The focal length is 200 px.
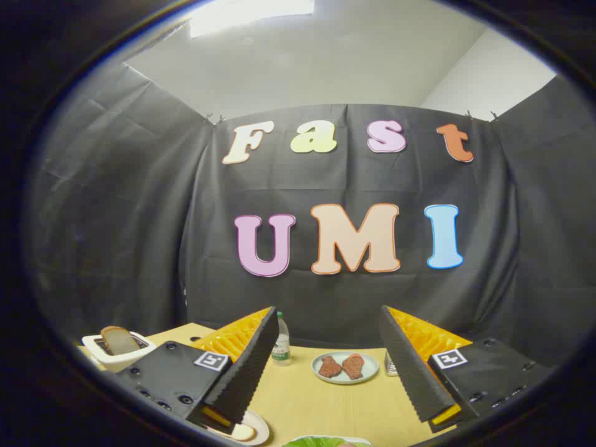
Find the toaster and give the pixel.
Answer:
[95,349]

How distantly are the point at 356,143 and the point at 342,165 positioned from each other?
0.518 ft

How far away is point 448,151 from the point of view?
74.6cm

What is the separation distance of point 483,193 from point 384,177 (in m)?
0.514

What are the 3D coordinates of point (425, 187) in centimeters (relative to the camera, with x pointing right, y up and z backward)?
(53.8, 18.8, -73.7)

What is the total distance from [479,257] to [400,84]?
87.40 inches

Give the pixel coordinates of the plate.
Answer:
(369, 367)

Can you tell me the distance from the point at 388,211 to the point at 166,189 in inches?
42.47

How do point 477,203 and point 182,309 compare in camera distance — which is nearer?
point 477,203

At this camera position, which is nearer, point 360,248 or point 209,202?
point 360,248

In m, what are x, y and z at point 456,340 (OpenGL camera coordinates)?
(0.078, -0.071, -0.064)

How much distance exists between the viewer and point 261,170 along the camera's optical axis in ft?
3.120

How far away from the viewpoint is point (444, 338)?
0.070 m

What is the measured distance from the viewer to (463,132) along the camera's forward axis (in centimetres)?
74.0

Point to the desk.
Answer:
(316,404)

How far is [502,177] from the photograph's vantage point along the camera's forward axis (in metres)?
0.596

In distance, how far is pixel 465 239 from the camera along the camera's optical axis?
0.639 metres

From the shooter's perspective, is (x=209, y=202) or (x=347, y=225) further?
(x=209, y=202)

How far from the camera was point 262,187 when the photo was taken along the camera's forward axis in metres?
0.924

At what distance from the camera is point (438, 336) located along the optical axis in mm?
74
